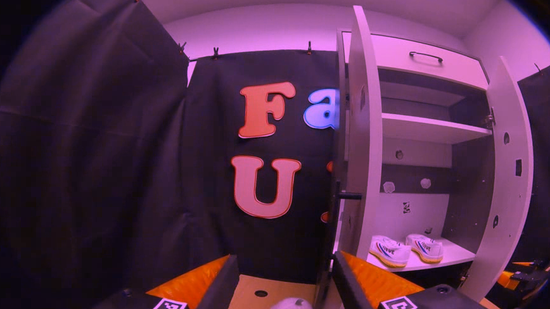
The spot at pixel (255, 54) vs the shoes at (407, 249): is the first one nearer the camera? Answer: no
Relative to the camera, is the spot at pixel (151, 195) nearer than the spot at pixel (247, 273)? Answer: yes
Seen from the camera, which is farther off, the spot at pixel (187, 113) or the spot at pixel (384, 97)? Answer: From the camera's viewpoint, the farther of the spot at pixel (187, 113) and the spot at pixel (384, 97) is the spot at pixel (187, 113).
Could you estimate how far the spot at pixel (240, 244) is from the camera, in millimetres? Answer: The spot at pixel (240, 244) appears at a camera distance of 890 mm.
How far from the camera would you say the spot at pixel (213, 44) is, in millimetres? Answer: Seen from the camera, the spot at pixel (213, 44) lies at a depth of 1130 mm.
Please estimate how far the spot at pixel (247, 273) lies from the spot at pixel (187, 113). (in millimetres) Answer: The distance of the spot at pixel (247, 273) from the spot at pixel (187, 113) is about 984 mm.
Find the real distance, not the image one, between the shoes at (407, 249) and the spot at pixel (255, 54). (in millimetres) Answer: The direct distance between the shoes at (407, 249) and the spot at pixel (255, 54) works out to 1203 mm.
